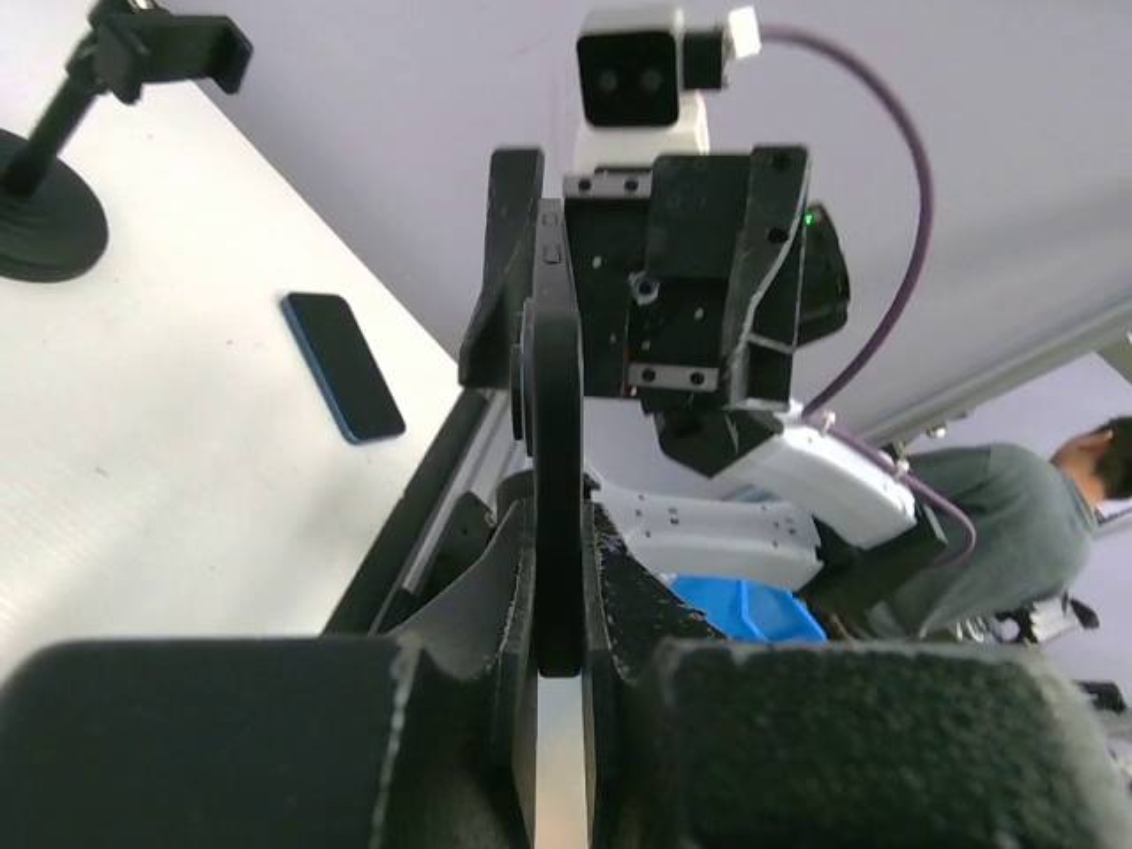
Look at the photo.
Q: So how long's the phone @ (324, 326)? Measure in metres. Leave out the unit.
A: 0.145
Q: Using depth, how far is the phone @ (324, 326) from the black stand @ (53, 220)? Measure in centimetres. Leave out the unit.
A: 20.7
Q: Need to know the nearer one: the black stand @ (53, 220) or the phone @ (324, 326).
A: black stand
